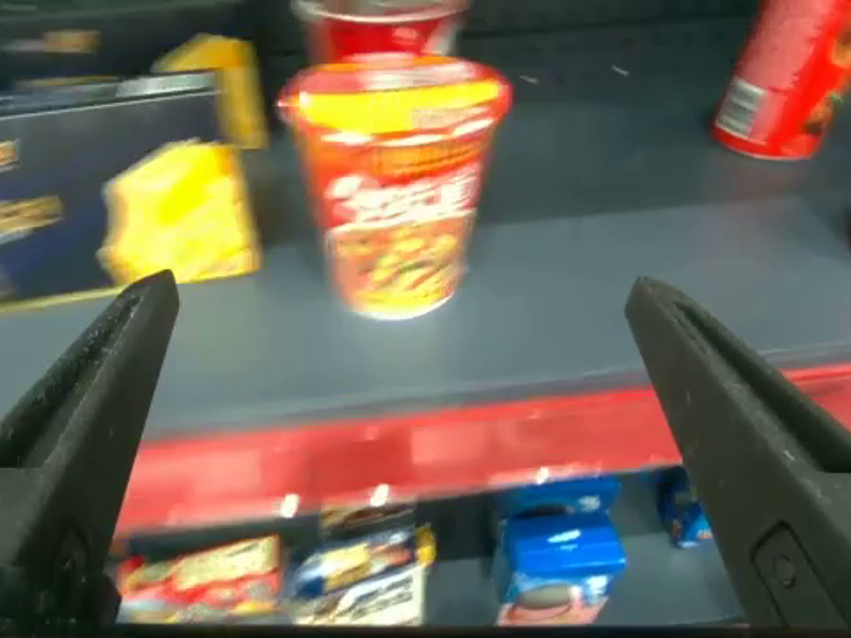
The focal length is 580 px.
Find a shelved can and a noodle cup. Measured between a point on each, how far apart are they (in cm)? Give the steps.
Shelved can: at (814, 38), depth ≈ 34.3 cm
Noodle cup: at (394, 121), depth ≈ 22.9 cm
Difference in the image plane ≈ 27.4 cm
Depth difference = 34.3 - 22.9 = 11.4 cm
Distance = sqrt(difference in the image plane^2 + depth difference^2) = sqrt(27.4^2 + 11.4^2) = 29.7 cm
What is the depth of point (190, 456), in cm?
25.2
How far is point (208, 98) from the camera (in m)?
0.260
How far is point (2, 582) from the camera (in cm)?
6.3
